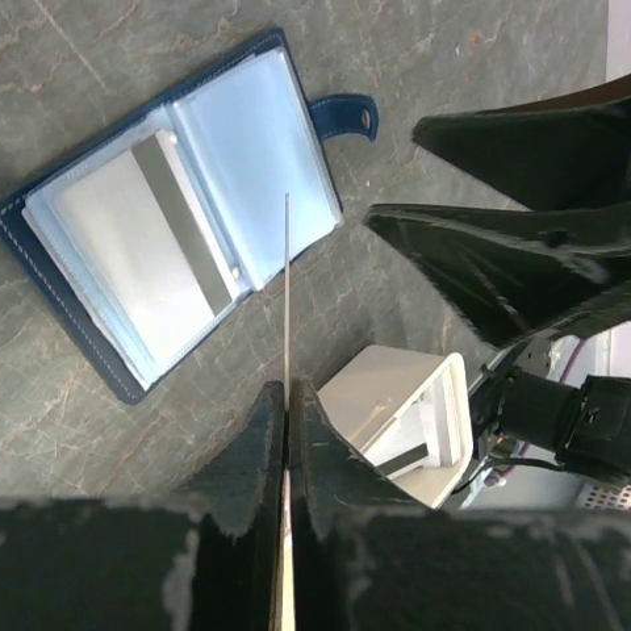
Input: the wallet, width
1: 0.10 m
2: 0.19 m
Output: 1: 0.10 m
